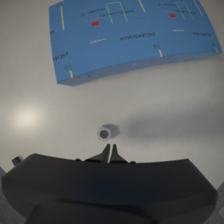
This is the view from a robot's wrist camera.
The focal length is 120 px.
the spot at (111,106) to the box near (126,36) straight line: 0.079 meters
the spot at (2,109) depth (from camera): 0.143 meters
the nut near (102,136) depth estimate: 0.140 meters
